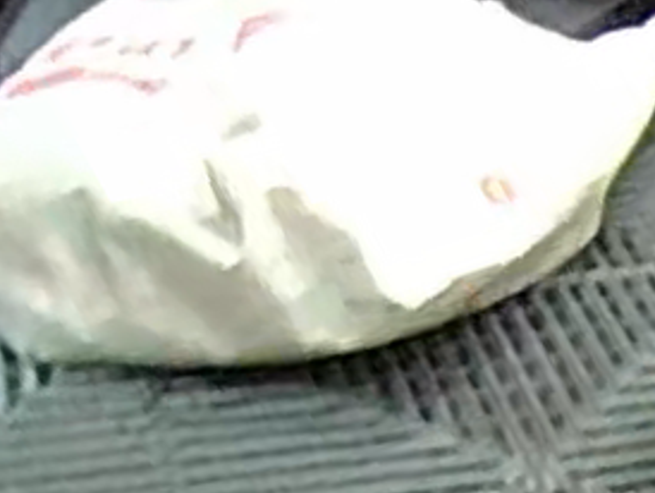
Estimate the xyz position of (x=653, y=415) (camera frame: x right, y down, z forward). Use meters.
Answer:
(0.135, 0.070, 0.698)

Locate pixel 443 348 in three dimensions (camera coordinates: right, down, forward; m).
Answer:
(0.051, 0.045, 0.753)

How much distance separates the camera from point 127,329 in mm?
716

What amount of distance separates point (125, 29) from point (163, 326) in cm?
22.6

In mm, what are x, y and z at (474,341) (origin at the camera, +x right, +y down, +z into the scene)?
(65, 42, 757)

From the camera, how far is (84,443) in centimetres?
68.9

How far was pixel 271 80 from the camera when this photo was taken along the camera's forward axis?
85.1 centimetres

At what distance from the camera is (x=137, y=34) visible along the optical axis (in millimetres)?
878

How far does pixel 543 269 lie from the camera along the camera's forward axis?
30.76 inches

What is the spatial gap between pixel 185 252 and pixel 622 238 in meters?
0.23

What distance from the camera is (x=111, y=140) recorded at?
2.507ft

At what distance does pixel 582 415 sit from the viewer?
0.70 meters

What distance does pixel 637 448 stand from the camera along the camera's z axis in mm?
681

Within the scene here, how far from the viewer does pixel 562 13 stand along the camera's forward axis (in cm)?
104.3

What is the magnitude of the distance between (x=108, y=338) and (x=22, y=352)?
0.04 m
